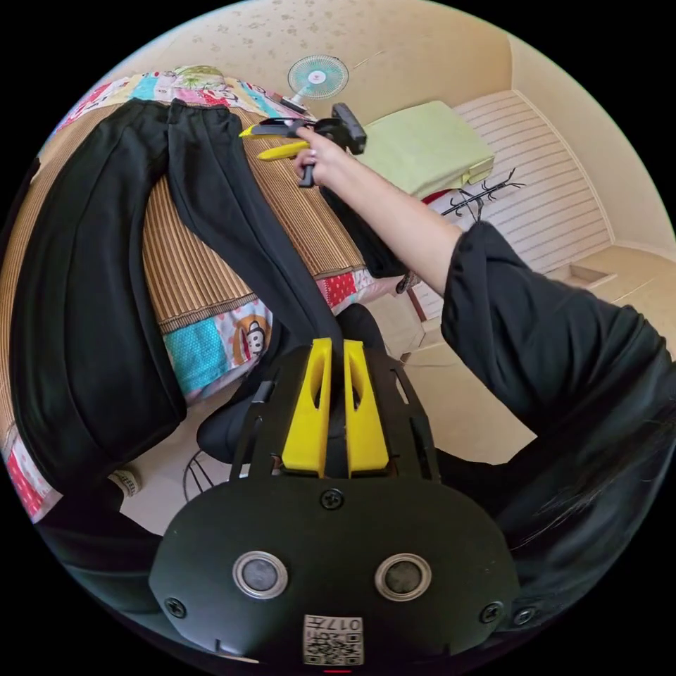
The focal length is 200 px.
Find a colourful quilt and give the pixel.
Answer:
(211, 345)

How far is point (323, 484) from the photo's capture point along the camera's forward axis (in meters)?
0.050

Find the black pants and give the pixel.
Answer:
(84, 296)

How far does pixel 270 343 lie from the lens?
346mm

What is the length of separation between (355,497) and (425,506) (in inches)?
0.82

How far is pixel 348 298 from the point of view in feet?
1.810

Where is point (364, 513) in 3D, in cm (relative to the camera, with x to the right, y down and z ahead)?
(0.6, 4.6, 4.3)

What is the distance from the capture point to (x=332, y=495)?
0.048 metres

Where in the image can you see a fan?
(317, 76)

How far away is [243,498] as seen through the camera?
0.044m

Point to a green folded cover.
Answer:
(429, 144)

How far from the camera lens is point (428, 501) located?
0.044 metres

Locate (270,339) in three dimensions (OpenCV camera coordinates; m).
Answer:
(-0.129, -0.013, 0.345)

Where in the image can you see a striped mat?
(183, 260)

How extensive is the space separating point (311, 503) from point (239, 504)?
0.85 inches

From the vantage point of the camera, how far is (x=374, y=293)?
0.709m

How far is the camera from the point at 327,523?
0.132 feet
